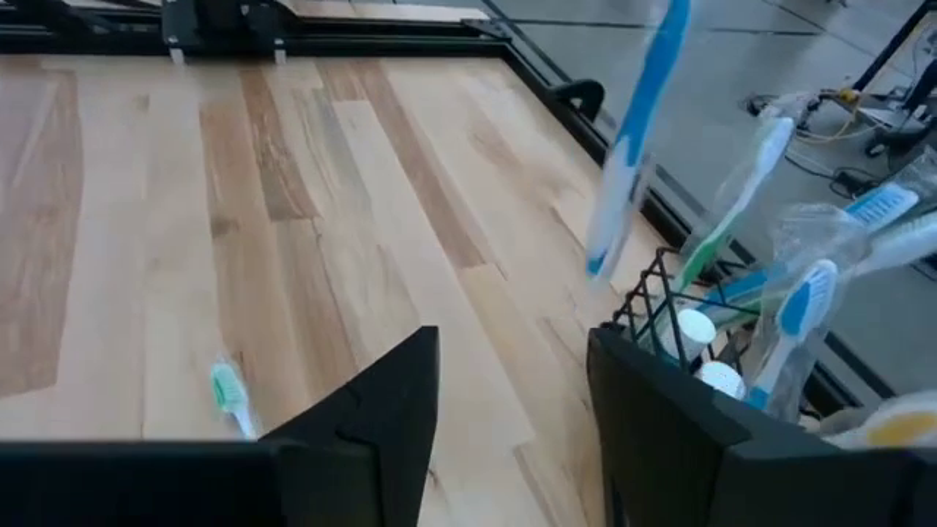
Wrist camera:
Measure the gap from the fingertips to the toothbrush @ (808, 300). 5.2 inches.
